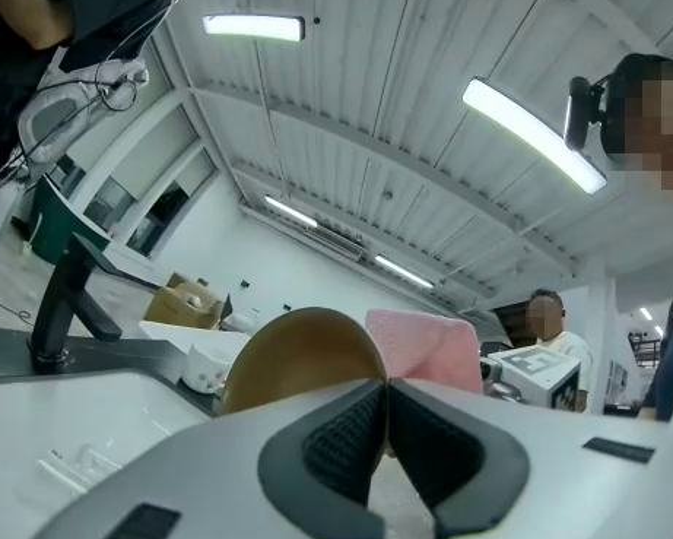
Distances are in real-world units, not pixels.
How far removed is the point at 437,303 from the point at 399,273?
1093 mm

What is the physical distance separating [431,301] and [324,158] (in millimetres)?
3418

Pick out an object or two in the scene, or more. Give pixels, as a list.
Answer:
- brown bowl (298,357)

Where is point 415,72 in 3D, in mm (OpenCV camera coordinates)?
(539, -1525, 1270)

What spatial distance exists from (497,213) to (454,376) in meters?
2.391

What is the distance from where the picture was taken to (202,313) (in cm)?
255.7

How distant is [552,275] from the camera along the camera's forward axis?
1.958 meters

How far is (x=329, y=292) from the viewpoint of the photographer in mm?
4597

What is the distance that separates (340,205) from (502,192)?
2.489 metres

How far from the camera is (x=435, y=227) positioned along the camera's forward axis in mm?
2802

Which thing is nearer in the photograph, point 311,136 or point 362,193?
point 311,136

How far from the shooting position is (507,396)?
0.445 ft

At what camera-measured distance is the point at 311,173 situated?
322.9cm

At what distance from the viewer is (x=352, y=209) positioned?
356.4 centimetres

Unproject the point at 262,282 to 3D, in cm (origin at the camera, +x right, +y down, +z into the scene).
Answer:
(-159.4, 27.8, 468.5)

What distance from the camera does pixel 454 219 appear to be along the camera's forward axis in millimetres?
2466

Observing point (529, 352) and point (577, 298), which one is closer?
point (529, 352)

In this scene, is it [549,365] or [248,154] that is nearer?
[549,365]
